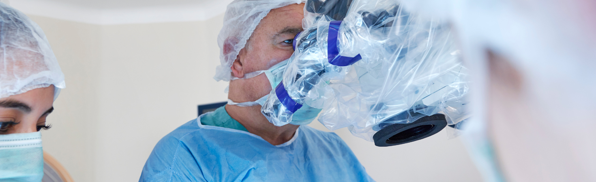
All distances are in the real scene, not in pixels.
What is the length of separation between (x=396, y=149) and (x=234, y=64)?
36.2 inches

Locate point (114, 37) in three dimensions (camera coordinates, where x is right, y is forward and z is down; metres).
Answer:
(-1.20, 2.49, -0.34)

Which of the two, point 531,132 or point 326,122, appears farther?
point 326,122

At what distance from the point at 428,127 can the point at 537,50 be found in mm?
465

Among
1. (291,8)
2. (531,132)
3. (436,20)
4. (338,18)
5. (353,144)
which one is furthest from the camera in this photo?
(353,144)

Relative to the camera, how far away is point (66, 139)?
2212 millimetres

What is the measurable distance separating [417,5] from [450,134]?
52cm

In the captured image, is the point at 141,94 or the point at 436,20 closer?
the point at 436,20

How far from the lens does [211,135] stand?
43.1 inches

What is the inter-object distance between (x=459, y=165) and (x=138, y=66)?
196 centimetres

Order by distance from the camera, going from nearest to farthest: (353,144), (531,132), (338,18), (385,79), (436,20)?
(531,132), (436,20), (385,79), (338,18), (353,144)

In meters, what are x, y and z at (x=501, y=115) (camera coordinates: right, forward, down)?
(0.16, 0.31, 0.02)

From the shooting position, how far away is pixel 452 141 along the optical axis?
154 cm

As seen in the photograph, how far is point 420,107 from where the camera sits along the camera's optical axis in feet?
2.21

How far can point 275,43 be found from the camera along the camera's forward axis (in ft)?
3.71

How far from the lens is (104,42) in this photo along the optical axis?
2.48 meters

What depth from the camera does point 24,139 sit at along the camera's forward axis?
753 millimetres

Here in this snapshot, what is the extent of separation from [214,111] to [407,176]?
3.13 feet

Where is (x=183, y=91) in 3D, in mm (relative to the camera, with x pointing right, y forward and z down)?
(-750, 2513, 4)

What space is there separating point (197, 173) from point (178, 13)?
1862mm

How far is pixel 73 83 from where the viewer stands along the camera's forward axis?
2253 millimetres

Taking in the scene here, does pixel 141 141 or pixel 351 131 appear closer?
pixel 351 131

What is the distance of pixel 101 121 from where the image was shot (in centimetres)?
241
